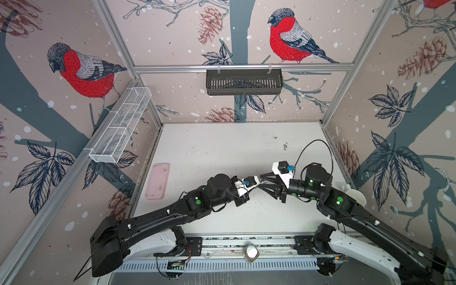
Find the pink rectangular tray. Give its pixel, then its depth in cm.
(156, 188), 90.3 cm
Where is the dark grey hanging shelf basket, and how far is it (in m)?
(219, 82), 0.973 m
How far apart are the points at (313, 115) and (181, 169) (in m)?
0.975
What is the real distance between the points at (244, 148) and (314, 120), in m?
0.597
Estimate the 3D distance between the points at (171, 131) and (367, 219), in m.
1.134
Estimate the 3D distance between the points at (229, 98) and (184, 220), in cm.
82.3
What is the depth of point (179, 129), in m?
1.228
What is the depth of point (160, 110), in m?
1.226
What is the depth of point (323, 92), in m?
1.096
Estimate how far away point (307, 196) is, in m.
0.560
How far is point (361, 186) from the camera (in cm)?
92.2
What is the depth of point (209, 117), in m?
1.269
